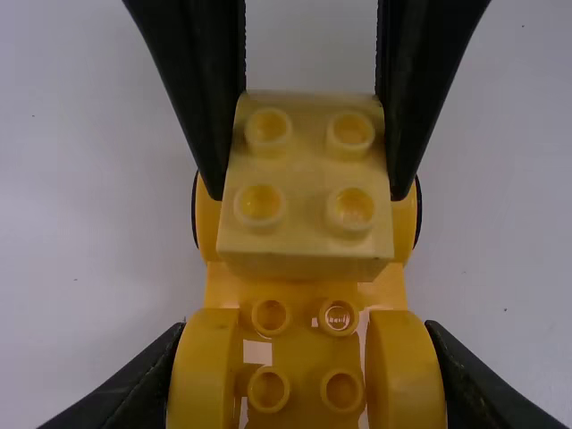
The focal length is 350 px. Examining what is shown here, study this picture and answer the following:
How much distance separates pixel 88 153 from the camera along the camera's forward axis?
0.419ft

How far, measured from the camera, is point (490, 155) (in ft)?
0.419

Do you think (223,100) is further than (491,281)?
No

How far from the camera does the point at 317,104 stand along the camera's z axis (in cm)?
7.9

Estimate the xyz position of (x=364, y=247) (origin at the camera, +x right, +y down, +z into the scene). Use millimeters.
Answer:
(14, 6, 69)

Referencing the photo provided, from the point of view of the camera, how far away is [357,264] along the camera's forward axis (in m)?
0.073

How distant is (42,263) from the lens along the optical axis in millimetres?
112

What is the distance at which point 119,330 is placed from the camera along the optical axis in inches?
4.09

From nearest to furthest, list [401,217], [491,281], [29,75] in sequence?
1. [401,217]
2. [491,281]
3. [29,75]

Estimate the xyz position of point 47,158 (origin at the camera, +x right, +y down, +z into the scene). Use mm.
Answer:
(-90, -22, 127)

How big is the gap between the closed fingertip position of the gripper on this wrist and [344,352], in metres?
0.017

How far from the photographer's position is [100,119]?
0.439 ft

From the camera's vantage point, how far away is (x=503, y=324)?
105 millimetres

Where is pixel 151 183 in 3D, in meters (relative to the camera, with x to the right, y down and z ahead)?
(-0.050, -0.012, 0.123)

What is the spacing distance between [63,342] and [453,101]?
16.0 centimetres

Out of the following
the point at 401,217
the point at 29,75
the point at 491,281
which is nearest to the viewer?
the point at 401,217

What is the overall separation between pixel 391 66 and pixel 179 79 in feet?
0.127

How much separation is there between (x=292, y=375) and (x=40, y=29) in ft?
0.587

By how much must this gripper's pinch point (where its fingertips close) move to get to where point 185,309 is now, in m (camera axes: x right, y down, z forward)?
(-0.034, -0.006, 0.011)

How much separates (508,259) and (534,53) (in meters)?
0.097

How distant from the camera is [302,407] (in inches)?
3.10

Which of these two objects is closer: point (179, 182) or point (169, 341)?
point (169, 341)

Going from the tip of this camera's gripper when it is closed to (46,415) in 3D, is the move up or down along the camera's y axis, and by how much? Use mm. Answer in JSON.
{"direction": "down", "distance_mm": 20}

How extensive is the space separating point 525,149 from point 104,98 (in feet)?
0.537

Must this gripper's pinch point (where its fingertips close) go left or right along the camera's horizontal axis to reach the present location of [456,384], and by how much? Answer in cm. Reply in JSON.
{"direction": "right", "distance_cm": 3.3}

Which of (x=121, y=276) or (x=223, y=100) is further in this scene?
(x=121, y=276)

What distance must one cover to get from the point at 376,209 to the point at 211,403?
0.161ft
